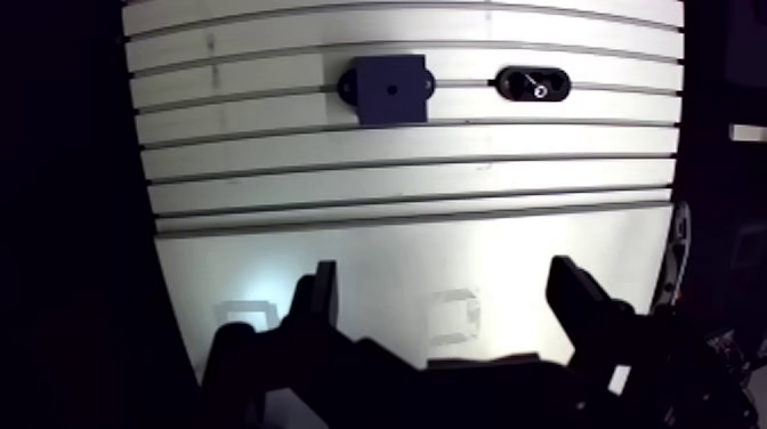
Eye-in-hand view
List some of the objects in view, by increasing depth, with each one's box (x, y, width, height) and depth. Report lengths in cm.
dark blue square block: [354, 55, 75, 71], 45.9 cm
black oval metal part: [337, 68, 99, 39], 50.7 cm
black oval metal part: [492, 66, 80, 36], 51.2 cm

